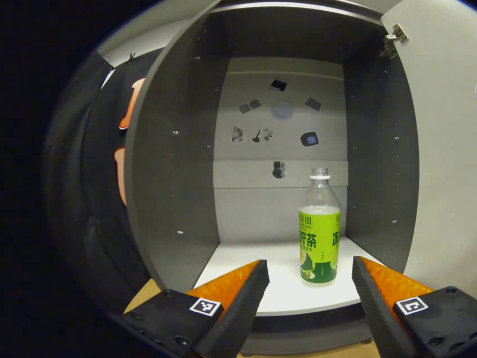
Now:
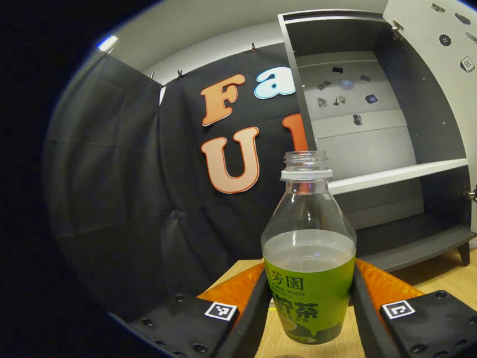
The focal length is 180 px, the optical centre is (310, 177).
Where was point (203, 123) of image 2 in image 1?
[120, 125]
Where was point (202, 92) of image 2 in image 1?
[134, 85]
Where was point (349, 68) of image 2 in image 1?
[297, 84]
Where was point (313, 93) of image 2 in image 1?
[230, 117]
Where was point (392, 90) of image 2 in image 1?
[345, 130]
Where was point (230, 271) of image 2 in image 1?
[140, 295]
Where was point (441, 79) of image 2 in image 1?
[433, 158]
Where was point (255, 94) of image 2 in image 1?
hidden
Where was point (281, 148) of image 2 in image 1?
hidden
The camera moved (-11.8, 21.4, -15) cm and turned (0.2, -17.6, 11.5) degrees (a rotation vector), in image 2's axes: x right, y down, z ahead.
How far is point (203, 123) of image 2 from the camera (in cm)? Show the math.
In image 1: (120, 125)
Lens distortion: too large to triangulate
Depth ≈ 77.4 cm
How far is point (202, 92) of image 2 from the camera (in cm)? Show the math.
In image 1: (134, 85)
Lens distortion: too large to triangulate
Depth ≈ 78.6 cm
